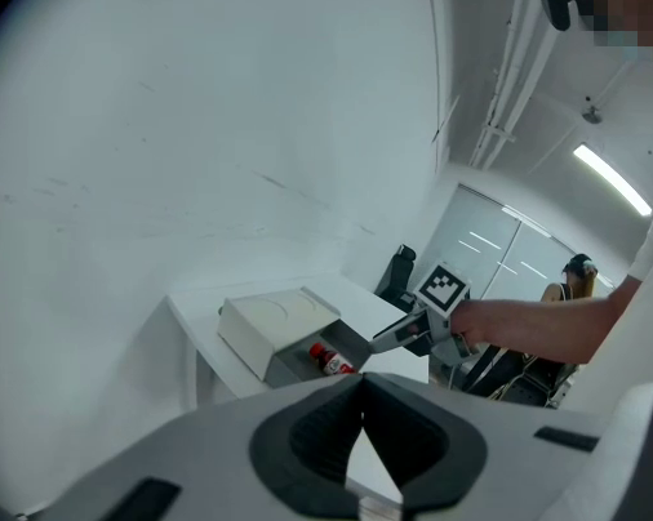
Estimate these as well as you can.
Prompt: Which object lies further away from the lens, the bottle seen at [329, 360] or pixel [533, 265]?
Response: Pixel [533, 265]

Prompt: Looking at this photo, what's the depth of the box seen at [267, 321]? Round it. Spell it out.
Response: Twenty-seven centimetres

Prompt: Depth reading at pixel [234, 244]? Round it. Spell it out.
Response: Forty-one centimetres

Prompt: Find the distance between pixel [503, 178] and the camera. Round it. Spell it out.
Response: One hundred seventy-eight centimetres

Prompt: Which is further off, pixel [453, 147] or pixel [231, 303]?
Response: Pixel [453, 147]

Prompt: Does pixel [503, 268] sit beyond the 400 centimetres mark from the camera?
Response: No

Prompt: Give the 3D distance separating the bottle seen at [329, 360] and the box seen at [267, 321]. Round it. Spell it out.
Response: Eleven centimetres

